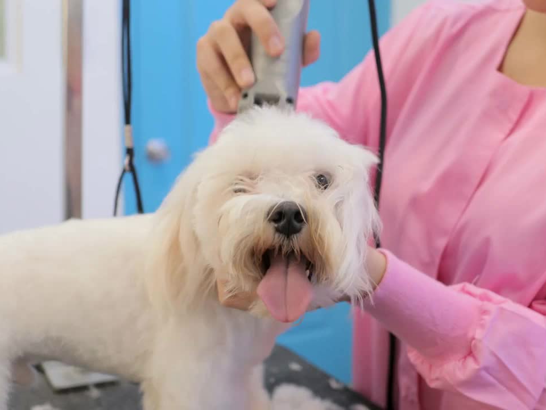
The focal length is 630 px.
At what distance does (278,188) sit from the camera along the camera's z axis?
23.9 inches

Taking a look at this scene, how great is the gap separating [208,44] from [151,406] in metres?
0.46

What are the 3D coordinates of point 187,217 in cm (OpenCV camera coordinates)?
(-9, 1, 69)

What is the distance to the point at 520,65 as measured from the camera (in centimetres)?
94

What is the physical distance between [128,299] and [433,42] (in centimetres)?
60

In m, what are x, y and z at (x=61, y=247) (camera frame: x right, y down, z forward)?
(-0.26, 0.05, 0.78)

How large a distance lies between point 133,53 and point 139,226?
1297 mm

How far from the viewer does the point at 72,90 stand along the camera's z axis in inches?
40.4

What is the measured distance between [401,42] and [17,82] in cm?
118

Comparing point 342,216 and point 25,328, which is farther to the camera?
point 25,328

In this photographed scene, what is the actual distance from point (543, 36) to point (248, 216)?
605 millimetres

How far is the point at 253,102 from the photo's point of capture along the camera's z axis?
2.20ft

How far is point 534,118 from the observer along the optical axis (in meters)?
0.86

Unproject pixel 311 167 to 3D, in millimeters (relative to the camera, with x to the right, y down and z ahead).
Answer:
(39, -38, 638)

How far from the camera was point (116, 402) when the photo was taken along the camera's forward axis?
97 centimetres

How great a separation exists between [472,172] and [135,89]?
4.54ft

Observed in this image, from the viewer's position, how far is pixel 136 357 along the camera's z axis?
81 cm

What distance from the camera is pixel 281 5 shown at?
2.22 ft

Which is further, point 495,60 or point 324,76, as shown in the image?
point 324,76

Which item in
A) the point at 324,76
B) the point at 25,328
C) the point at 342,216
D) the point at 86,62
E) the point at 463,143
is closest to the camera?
the point at 342,216

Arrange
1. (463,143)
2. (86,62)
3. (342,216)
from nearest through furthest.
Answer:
1. (342,216)
2. (463,143)
3. (86,62)

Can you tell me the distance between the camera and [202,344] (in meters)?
0.77

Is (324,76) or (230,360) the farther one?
(324,76)
